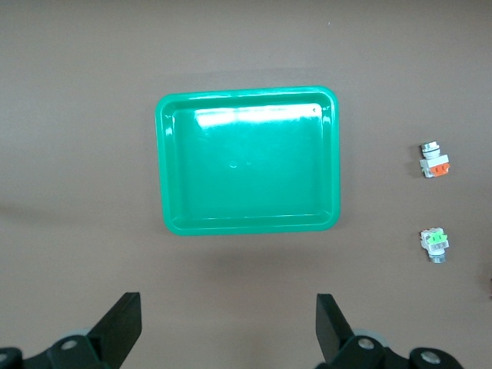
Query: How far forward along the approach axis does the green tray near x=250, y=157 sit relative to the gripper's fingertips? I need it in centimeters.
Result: 41.4 centimeters
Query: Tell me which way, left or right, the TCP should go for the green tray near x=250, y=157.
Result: right
